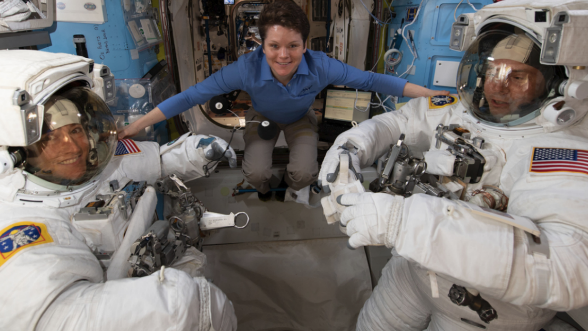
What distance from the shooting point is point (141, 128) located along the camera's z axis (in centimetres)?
191

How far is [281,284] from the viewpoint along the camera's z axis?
2.31m

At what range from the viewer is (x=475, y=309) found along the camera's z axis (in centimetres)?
128

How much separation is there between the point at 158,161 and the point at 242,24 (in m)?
3.56

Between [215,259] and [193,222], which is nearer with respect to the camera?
[193,222]

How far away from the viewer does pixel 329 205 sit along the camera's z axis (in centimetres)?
158

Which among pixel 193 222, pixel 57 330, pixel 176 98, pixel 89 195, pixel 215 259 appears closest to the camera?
pixel 57 330

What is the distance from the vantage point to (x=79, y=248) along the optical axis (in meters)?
1.22

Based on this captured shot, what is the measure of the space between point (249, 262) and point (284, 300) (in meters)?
0.40

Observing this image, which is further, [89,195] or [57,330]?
[89,195]

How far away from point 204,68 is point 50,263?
3561mm

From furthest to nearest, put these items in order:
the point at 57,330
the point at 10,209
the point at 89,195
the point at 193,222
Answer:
1. the point at 193,222
2. the point at 89,195
3. the point at 10,209
4. the point at 57,330

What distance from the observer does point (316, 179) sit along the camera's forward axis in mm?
2581

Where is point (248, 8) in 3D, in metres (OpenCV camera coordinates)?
(-0.67, -2.31, 4.66)

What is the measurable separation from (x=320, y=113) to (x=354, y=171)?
2.72 m

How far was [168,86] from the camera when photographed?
312cm

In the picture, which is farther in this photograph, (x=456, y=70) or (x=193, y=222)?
(x=456, y=70)

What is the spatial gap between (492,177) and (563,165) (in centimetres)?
35

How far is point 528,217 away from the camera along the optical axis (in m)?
1.19

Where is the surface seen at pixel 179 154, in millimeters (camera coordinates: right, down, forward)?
(-691, -64, 1887)

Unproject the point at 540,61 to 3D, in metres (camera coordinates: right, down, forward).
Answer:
(0.96, -0.40, 1.28)

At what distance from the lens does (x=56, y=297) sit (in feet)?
3.29

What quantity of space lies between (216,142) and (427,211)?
1231mm
